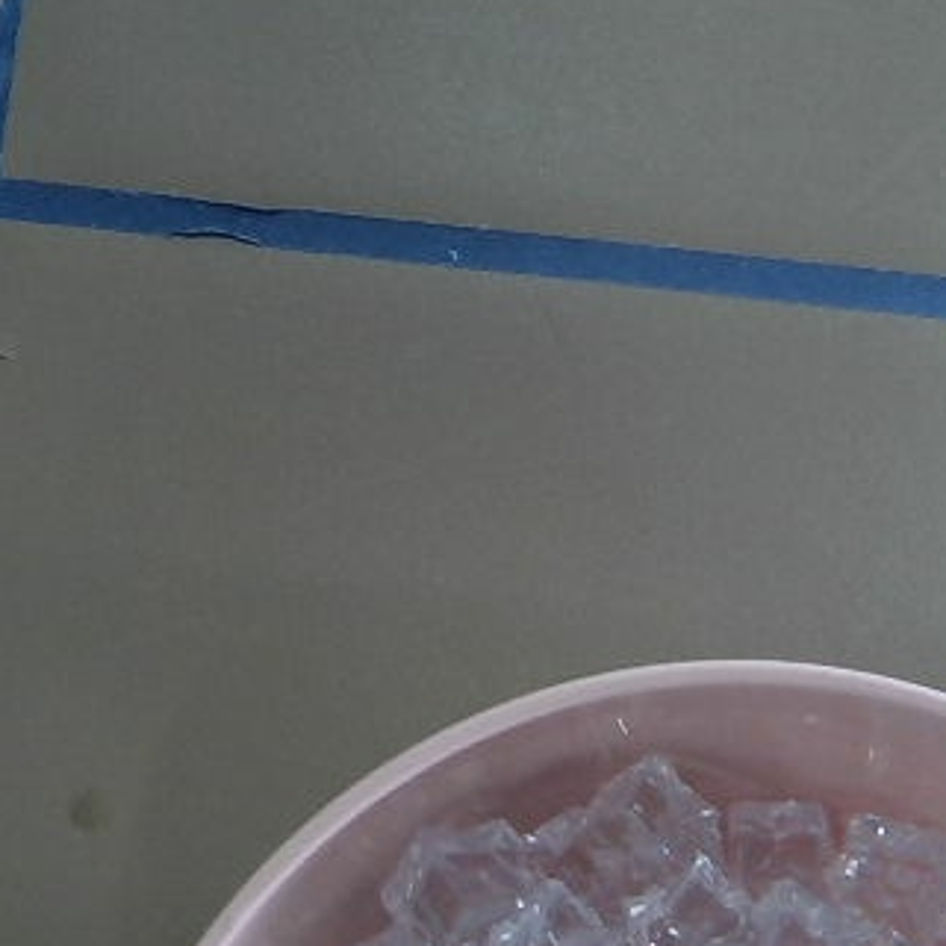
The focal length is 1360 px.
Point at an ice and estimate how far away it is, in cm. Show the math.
Position in the image: (776, 838)
Opposite edges: (729, 848), (832, 848)
Size in the image = 832 - 729 = 103 px
True size ~ 2.0 cm
Distance from the camera = focal length * true size / size in the image = 1360 * 2.0 / 103 = 26.4 cm
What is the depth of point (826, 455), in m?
0.316
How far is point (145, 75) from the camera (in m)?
0.327
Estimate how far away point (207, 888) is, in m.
0.302
